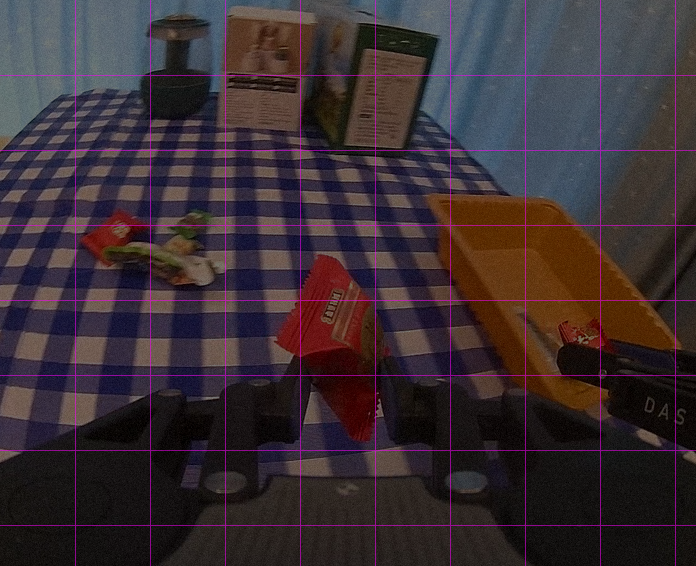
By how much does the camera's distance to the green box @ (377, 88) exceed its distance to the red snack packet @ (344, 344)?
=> 15.7 in farther.
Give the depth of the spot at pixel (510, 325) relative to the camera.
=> Close to 12.4 in.
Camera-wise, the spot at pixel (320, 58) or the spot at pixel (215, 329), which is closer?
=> The closer one is the spot at pixel (215, 329).
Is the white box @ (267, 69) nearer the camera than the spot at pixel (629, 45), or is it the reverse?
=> The white box @ (267, 69), it seems.
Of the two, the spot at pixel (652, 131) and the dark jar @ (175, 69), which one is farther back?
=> The spot at pixel (652, 131) is farther.
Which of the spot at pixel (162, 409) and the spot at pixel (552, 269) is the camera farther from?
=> The spot at pixel (552, 269).
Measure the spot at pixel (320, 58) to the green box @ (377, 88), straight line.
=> That's roughly 5.9 in.
